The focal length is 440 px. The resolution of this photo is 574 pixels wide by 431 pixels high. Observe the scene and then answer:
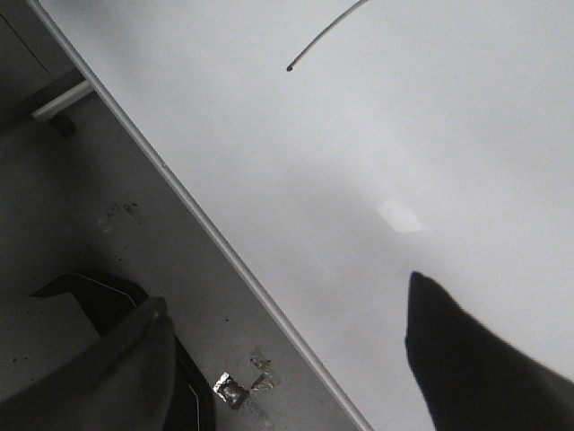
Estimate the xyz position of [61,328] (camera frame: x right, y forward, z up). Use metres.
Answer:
(-0.406, 0.812, -0.224)

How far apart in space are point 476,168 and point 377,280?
12.2 centimetres

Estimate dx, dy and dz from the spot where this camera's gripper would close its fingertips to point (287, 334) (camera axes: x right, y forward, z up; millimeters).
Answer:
(0, 325, -97)

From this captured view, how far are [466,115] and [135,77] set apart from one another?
340 millimetres

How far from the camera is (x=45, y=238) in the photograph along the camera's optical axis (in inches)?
46.29

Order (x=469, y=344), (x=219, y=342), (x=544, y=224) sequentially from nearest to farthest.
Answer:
1. (x=469, y=344)
2. (x=544, y=224)
3. (x=219, y=342)

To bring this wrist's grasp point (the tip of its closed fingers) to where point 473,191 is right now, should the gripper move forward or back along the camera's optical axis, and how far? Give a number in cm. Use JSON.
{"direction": "forward", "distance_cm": 15.2}

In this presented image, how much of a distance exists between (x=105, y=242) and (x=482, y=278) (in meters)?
1.078

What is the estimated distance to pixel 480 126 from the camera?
0.830ft

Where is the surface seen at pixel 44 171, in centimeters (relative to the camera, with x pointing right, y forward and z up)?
(-66.3, 123.1, 9.2)

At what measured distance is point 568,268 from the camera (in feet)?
0.813

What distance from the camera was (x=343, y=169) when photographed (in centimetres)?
32.8

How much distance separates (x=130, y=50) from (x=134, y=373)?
426 mm

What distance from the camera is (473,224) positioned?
27.6cm

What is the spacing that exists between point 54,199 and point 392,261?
1130mm

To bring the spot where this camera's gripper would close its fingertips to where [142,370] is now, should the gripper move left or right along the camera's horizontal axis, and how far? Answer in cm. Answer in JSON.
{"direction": "left", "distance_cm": 3.2}

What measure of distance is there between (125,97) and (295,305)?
0.292 metres

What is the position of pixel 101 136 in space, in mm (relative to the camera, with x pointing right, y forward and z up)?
(-521, 1269, 195)

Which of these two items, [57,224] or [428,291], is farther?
[57,224]

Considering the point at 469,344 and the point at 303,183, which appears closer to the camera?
the point at 469,344

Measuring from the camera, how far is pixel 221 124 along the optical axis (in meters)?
0.399

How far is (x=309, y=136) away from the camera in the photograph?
338 mm

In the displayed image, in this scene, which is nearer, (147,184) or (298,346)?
(298,346)

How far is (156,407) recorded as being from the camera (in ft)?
0.329

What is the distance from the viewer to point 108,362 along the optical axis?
81 mm

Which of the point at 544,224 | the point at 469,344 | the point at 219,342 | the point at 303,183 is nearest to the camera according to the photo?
the point at 469,344

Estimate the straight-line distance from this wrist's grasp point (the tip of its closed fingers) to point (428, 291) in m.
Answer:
0.035
